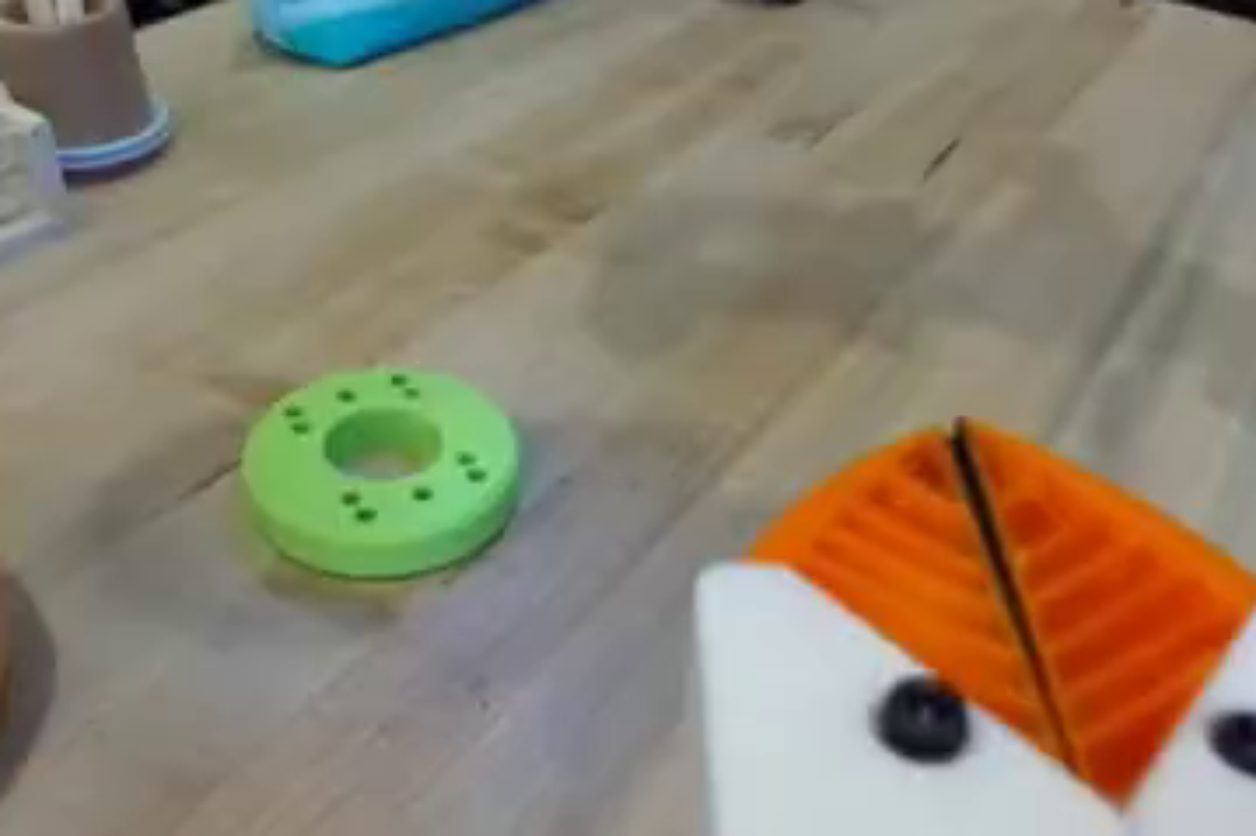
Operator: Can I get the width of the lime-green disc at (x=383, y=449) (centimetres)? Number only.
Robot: 8.5
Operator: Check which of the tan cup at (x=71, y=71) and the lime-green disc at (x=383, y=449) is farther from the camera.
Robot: tan cup
